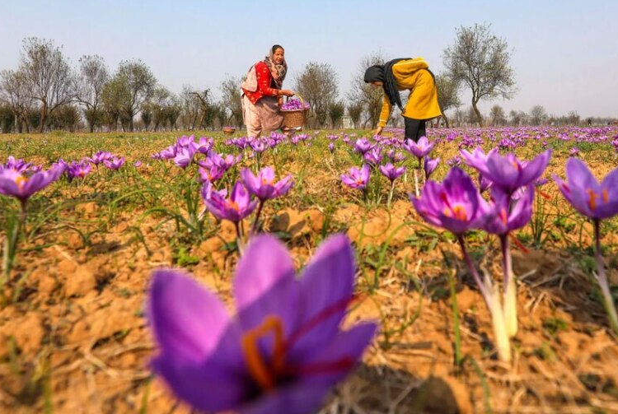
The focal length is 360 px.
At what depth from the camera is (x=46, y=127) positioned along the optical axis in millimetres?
64559

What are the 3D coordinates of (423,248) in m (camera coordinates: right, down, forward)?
(0.62, 0.22, 1.92)

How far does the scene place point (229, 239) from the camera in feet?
6.61

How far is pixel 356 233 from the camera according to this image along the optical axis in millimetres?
2019

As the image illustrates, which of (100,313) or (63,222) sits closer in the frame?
(100,313)

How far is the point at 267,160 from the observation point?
15.2ft

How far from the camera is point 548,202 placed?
10.4ft

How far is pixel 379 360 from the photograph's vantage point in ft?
3.72

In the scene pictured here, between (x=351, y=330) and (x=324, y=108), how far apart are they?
2082 inches

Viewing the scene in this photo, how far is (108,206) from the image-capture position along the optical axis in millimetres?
2433

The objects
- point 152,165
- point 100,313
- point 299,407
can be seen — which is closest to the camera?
point 299,407

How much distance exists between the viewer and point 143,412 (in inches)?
32.1

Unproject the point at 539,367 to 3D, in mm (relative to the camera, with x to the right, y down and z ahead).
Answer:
(688, 479, 1057)

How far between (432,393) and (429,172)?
178 centimetres

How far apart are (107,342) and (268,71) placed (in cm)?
635

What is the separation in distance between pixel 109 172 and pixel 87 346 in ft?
10.8

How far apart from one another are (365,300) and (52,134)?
89.1 feet

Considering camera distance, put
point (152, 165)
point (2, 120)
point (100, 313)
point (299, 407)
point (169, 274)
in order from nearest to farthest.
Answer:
1. point (299, 407)
2. point (169, 274)
3. point (100, 313)
4. point (152, 165)
5. point (2, 120)

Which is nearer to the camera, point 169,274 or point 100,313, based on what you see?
point 169,274

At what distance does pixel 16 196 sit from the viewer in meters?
1.73

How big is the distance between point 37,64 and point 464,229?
61.2 m

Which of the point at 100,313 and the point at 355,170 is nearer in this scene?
the point at 100,313

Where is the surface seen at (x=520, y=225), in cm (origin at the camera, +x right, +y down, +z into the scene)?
(63, 5, 105)
